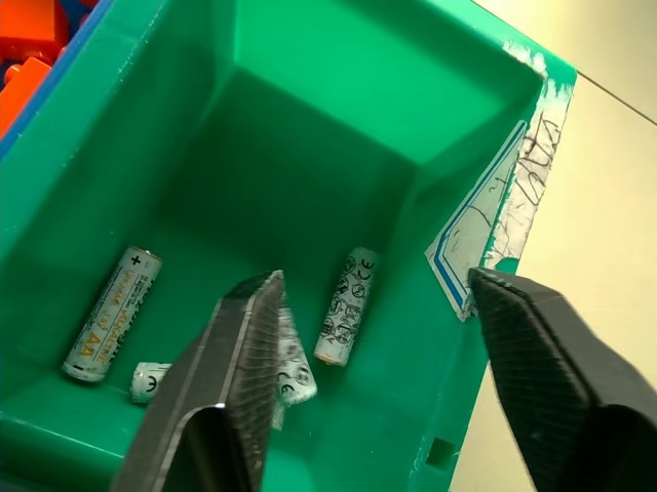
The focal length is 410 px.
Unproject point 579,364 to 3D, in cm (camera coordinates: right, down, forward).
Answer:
(3.9, 1.8, 6.2)

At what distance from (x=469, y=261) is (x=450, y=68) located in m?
0.074

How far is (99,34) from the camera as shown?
4.00 inches

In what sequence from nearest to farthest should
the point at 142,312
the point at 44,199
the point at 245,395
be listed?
the point at 245,395
the point at 44,199
the point at 142,312

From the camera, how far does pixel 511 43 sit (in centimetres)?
13.3

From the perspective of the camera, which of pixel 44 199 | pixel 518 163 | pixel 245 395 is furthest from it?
pixel 518 163

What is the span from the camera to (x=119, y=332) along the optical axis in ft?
0.498

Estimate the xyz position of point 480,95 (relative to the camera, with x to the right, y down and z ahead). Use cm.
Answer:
(5.9, -5.6, 15.2)

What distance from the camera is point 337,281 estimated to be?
0.192 metres

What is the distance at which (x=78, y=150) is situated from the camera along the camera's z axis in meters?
0.096

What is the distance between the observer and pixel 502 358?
0.267ft

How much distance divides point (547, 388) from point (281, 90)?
177 mm

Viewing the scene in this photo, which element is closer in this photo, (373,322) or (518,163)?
(518,163)

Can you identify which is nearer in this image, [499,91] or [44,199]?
[44,199]

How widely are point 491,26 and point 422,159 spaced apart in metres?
0.079

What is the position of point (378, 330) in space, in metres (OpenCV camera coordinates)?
(0.022, 0.035, 0.166)

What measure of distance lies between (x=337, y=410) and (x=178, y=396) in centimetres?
11.8

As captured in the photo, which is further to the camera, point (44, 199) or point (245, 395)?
point (44, 199)

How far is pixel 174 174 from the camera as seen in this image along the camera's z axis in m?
0.178

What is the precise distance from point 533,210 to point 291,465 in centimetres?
12.9

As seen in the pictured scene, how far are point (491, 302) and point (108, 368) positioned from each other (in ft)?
0.456

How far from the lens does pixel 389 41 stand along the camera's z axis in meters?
0.147

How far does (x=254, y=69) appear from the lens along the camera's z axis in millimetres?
194
